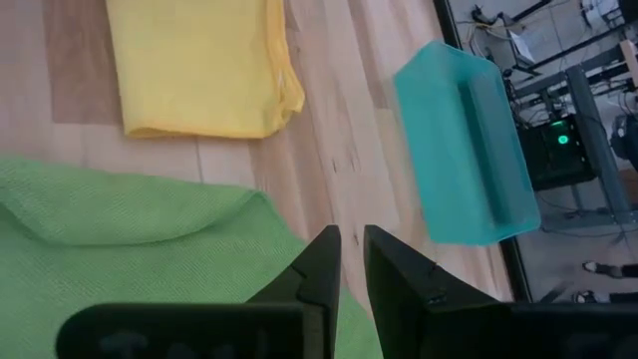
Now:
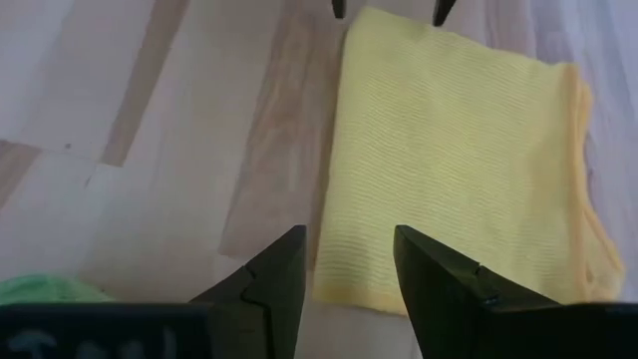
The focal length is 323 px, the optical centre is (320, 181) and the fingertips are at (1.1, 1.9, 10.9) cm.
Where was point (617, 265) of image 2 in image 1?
[299, 91]
